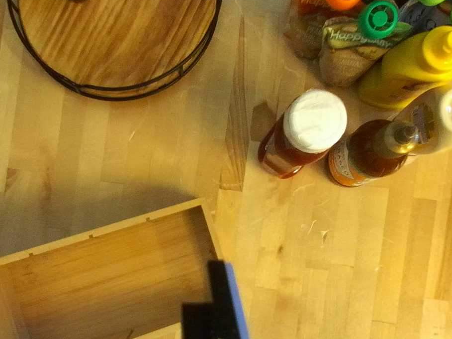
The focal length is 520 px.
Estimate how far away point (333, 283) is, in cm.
61.1
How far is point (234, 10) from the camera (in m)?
0.62
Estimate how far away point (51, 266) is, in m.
0.61
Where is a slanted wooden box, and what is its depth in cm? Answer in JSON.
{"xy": [75, 297], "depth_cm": 61.4}
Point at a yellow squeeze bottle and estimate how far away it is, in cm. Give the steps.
Position in the image: (417, 68)
Edge pixels: (400, 43), (426, 90)
Size in the image = √((426 − 400)² + (90 − 43)²) = 54 px
Physical size ≈ 5.5 cm
Distance = focal length × physical size ÷ size in the image = 520 × 5.5 ÷ 54 = 53.0 cm
